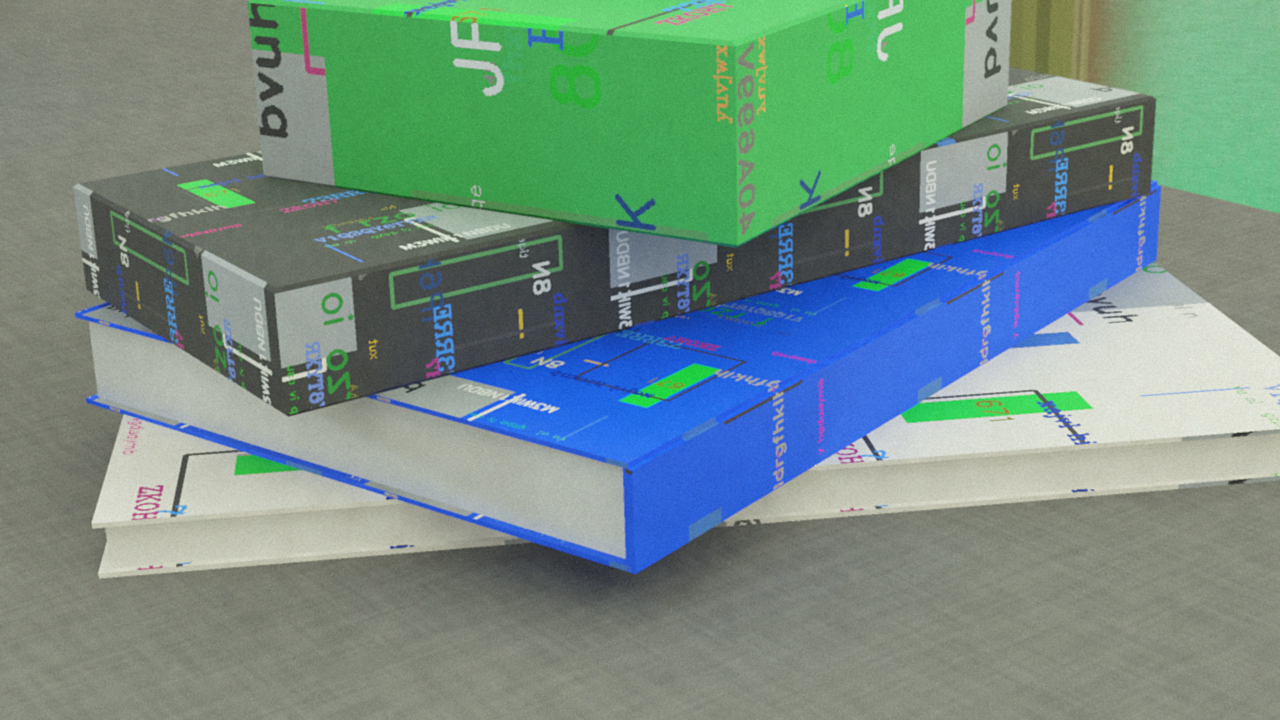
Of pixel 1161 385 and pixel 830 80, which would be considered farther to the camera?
pixel 1161 385

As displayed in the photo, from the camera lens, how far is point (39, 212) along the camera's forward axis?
0.598 metres

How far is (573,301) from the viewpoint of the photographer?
1.234 feet

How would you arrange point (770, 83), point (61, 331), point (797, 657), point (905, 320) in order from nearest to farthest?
point (797, 657) → point (770, 83) → point (905, 320) → point (61, 331)

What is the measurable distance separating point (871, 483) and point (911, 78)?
0.087 meters

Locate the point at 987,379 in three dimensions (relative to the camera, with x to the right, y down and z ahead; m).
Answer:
(0.072, 0.004, 0.411)

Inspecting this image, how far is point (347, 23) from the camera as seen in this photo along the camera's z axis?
385mm

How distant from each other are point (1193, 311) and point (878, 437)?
10.6 centimetres

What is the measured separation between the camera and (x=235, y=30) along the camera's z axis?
34.54 inches

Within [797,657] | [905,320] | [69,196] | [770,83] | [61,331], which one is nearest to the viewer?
[797,657]

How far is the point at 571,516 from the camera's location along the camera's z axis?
0.338 m

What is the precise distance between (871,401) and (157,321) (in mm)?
140

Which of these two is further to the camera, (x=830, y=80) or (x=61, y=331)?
(x=61, y=331)

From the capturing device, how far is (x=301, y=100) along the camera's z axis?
39.7cm

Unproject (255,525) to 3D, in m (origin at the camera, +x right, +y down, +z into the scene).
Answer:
(-0.070, 0.030, 0.361)

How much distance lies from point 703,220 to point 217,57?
510 millimetres

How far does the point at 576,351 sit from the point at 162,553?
0.085m

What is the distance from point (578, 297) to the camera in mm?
377

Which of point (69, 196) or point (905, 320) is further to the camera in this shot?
point (69, 196)

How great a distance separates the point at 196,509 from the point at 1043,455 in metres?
0.159

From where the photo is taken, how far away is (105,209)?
0.398 m

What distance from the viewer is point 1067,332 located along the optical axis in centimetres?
43.7

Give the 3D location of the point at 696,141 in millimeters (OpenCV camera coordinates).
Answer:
(10, -39, 351)
